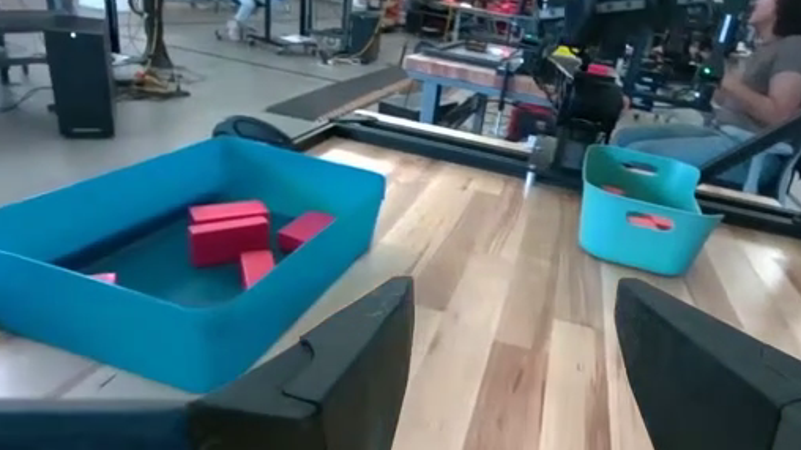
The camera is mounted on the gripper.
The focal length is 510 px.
Which side of the image should the red block at pixel x=224, y=239 move toward to become horizontally centred?
=> right
To move the red cube at pixel x=256, y=259 onto the spot where the red block at pixel x=224, y=239 is, which way and how far in camera left/right, up/down and forward/back? In mm, please. Count right and down and forward as positive.
=> [-30, -16, 9]
Can you confirm whether the red block at pixel x=224, y=239 is narrower than 14 millimetres? (Y/N)
=> N
